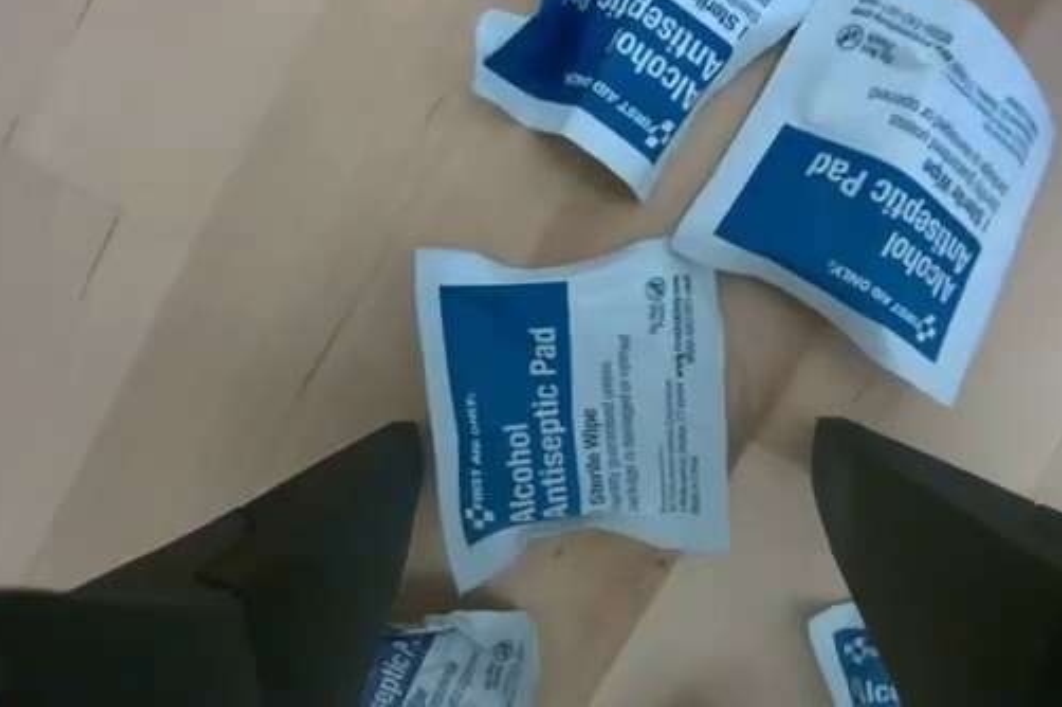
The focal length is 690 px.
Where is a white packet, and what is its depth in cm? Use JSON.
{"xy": [864, 202], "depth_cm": 9.9}
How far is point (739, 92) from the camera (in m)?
0.10
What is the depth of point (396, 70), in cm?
10.4
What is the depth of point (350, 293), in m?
0.11
